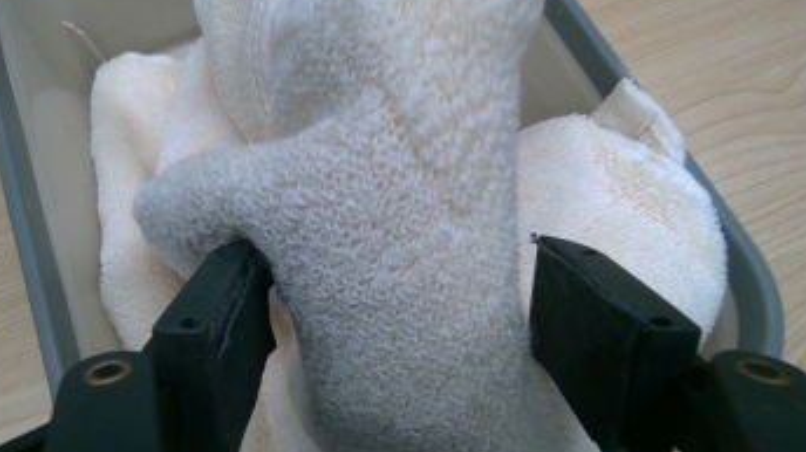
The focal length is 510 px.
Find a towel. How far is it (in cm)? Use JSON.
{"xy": [399, 401], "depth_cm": 10.0}
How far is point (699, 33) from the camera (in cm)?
28.0
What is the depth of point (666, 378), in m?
0.069
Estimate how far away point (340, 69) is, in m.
0.092
